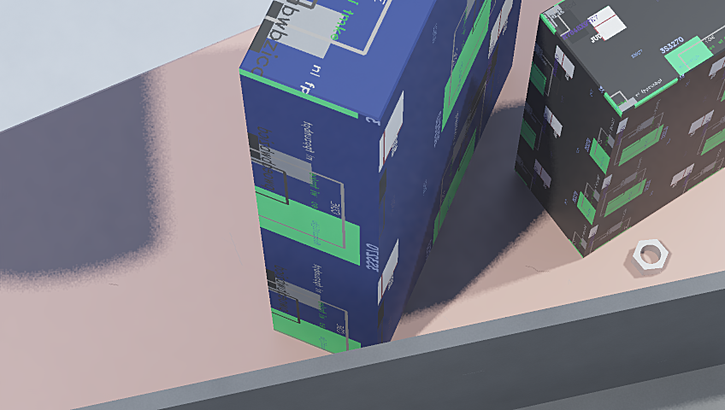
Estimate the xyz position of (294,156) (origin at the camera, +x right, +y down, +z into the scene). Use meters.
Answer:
(-0.027, -0.019, 0.774)

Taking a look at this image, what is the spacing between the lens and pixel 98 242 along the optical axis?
100.5 centimetres

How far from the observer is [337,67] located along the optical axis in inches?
28.36

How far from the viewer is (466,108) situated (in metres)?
0.930

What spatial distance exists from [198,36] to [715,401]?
3.983 feet

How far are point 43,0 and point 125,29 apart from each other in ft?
0.323

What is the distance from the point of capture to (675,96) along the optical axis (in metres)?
0.871

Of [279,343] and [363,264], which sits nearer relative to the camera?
[363,264]

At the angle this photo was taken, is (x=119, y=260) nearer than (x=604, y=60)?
No

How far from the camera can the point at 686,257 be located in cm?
100.0

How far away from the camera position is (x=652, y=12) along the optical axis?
866 millimetres

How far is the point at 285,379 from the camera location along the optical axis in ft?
2.784

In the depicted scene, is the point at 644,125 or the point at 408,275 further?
the point at 408,275

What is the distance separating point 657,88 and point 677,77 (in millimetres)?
11

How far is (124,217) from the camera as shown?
1010 millimetres

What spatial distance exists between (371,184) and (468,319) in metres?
0.235

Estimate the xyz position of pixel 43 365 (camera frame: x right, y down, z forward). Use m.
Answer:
(-0.162, 0.081, 0.978)
